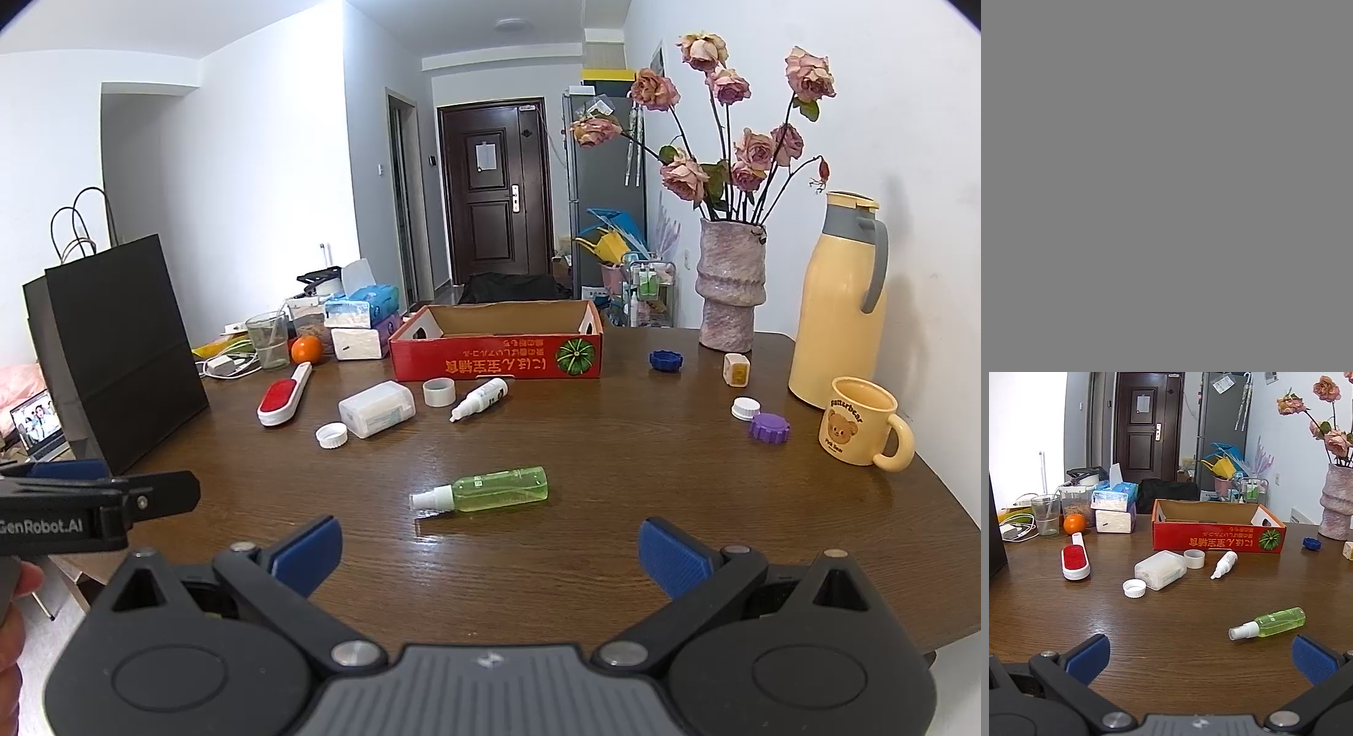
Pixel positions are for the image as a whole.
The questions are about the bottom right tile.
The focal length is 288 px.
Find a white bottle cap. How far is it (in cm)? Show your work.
Pixel: (1135, 588)
Edge pixels: (1122, 588), (1146, 588)
Span in the image = 1146 - 1122 = 24 px
Actual span ≈ 4.4 cm
Distance = focal length · actual span / span in the image = 288 · 4.4 / 24 = 52.8 cm
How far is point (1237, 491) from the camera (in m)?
2.52
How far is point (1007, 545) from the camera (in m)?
0.66
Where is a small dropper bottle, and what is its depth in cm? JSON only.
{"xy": [1224, 564], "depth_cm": 59.4}
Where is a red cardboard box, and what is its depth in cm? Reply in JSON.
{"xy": [1218, 536], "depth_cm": 69.0}
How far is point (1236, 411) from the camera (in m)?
3.00
